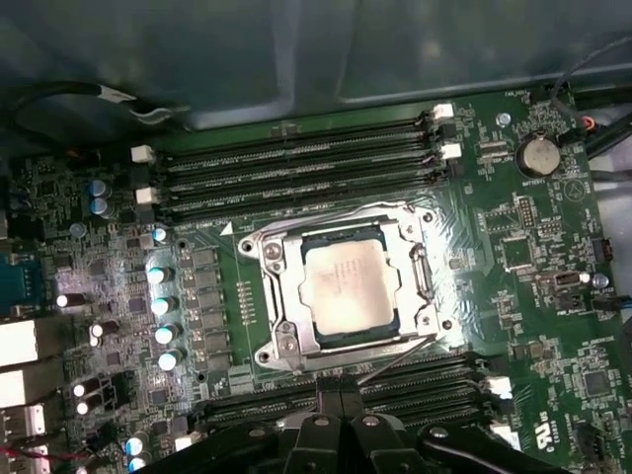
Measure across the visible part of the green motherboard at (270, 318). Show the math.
True size ≈ 27.7 cm
Edge pixels: (76, 343), (610, 275)
Size in the image = sqrt((610 - 76)^2 + (343 - 275)^2) = 538 px
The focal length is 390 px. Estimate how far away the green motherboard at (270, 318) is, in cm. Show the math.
Distance from the camera = focal length * true size / size in the image = 390 * 27.7 / 538 = 20.1 cm
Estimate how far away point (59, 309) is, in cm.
18.9
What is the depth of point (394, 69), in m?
0.175
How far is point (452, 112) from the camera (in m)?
0.192
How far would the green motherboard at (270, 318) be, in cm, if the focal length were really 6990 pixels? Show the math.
Distance from the camera = focal length * true size / size in the image = 6990 * 27.7 / 538 = 359.9 cm
